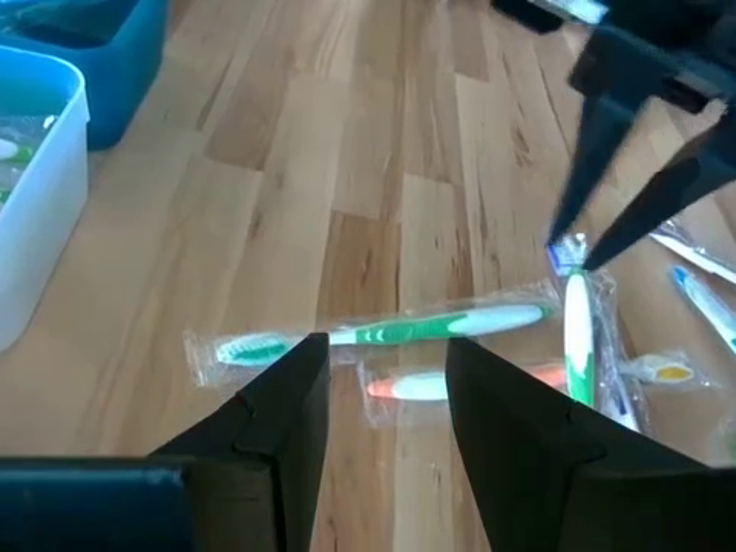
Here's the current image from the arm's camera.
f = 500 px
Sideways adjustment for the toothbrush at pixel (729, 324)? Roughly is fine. 23 centimetres right
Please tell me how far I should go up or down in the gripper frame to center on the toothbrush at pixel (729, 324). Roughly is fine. 8 centimetres down
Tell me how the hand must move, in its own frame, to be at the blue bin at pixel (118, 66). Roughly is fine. 13 centimetres left; 7 centimetres up; 18 centimetres forward
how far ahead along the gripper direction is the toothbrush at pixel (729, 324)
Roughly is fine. 19 centimetres
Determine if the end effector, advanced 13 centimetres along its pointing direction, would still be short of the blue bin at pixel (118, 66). yes
